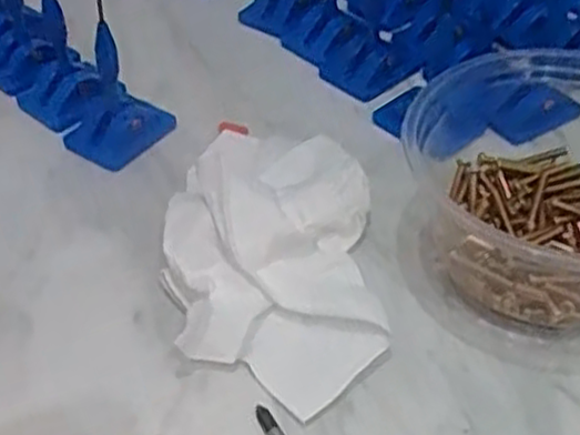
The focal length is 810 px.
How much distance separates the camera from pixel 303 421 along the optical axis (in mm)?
270

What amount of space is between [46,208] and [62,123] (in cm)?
5.6

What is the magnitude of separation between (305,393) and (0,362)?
0.368 feet

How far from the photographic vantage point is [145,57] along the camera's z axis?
431mm

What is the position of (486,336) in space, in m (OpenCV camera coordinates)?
(0.073, 0.044, 0.300)

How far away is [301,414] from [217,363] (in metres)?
0.04

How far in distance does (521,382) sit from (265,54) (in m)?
0.22

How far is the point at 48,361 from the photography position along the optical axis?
0.29 meters

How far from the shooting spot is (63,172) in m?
0.37

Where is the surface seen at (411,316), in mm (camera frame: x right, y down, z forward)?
(46, 37, 304)

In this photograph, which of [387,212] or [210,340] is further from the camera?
[387,212]

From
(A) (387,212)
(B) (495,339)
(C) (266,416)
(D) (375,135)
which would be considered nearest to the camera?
(C) (266,416)

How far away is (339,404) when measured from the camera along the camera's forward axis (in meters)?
0.28

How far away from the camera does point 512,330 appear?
0.991ft

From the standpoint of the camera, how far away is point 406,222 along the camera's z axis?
0.34 meters

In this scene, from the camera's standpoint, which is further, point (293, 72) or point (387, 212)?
point (293, 72)

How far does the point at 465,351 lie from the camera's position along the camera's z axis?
0.30 metres

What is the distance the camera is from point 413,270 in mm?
321

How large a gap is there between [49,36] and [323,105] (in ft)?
0.45

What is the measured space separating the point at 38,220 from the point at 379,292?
146mm

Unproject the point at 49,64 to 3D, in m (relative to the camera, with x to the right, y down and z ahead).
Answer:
(-0.118, -0.074, 0.400)

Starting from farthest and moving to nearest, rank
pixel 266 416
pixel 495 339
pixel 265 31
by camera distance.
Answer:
pixel 265 31
pixel 495 339
pixel 266 416

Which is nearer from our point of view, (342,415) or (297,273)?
(342,415)
